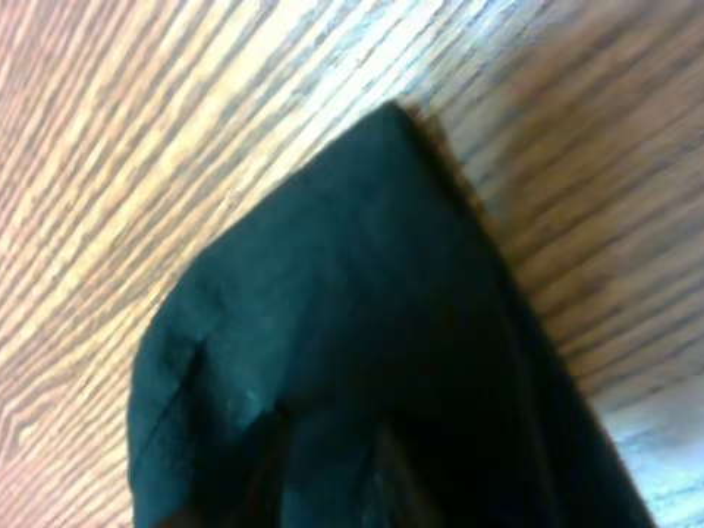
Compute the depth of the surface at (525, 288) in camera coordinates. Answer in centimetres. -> 8.0 centimetres
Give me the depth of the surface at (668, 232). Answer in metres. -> 0.070 metres
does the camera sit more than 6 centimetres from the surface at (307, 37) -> Yes
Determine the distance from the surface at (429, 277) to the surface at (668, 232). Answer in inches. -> 1.4 inches
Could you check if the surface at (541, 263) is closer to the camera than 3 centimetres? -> No
